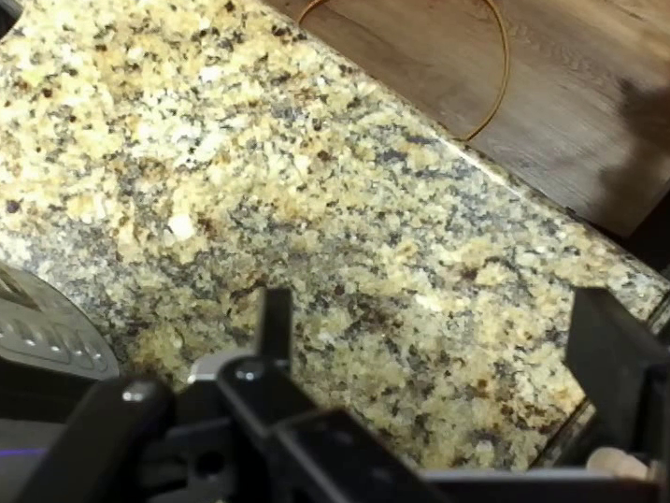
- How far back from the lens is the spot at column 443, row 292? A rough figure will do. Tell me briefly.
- Approximately 13 inches.
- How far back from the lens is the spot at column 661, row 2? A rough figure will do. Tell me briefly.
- Approximately 52 inches.
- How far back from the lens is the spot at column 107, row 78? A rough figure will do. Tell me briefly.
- Approximately 16 inches.
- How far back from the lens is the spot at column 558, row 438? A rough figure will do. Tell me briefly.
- Approximately 12 inches.
